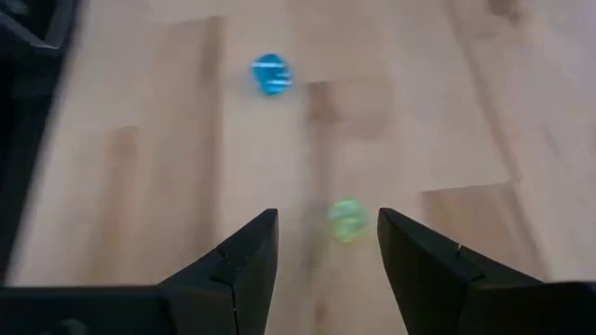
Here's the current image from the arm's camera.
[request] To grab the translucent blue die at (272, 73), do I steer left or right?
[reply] Left
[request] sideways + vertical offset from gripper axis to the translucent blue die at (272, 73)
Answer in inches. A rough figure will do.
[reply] Left by 1 inch, up by 2 inches
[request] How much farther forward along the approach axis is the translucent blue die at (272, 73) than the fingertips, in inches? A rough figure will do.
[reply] 2 inches
